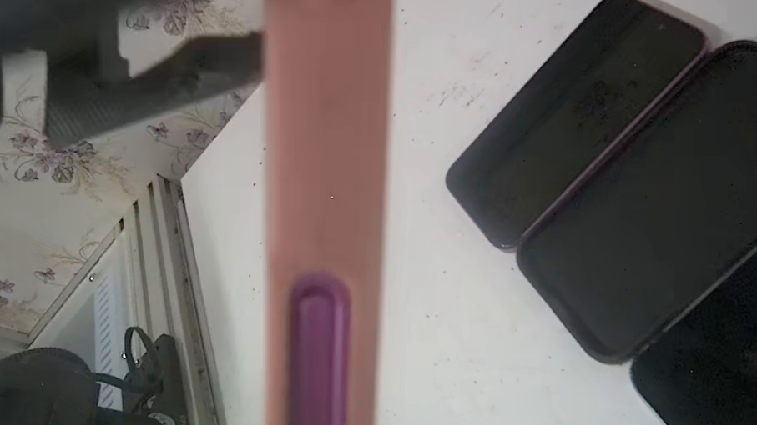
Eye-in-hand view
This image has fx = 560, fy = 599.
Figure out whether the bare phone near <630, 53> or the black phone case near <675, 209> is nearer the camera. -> The black phone case.
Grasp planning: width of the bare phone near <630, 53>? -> Roughly 7 centimetres.
